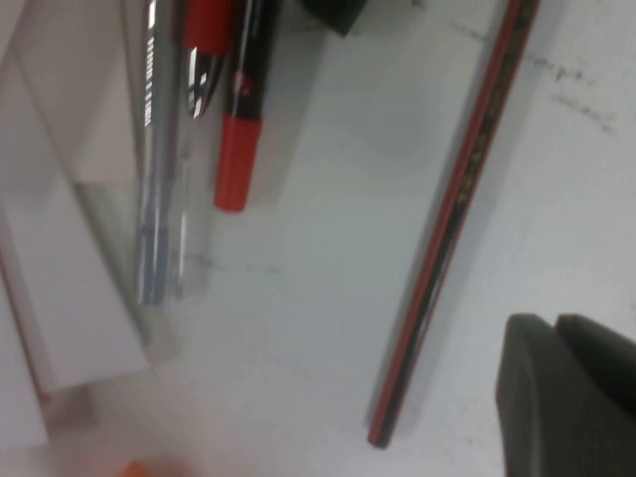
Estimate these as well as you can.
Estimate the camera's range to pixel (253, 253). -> approx. 17.7 centimetres
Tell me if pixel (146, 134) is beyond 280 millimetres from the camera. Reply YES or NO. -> NO
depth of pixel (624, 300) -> approx. 17.8 centimetres
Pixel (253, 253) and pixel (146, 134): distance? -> approx. 4.5 centimetres
